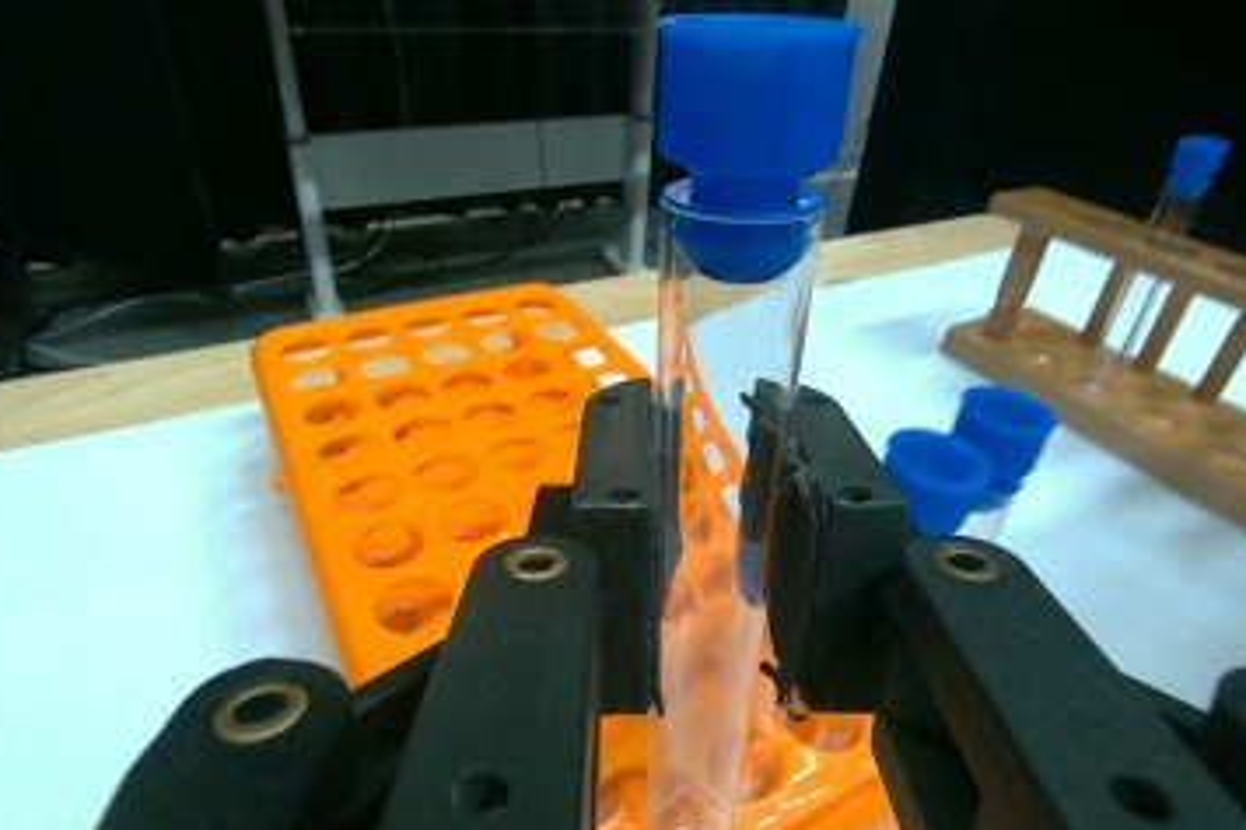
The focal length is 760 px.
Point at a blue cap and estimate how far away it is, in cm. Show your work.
Pixel: (936, 464)
Endpoints: (918, 429), (965, 519)
Apparent span = sqrt((965 - 918)^2 + (519 - 429)^2) = 102 px
True span: about 1.7 cm
Depth = focal length * true span / apparent span = 760 * 1.7 / 102 = 12.7 cm
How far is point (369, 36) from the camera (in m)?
1.686
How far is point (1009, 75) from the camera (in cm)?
122.2
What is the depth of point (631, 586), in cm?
7.6
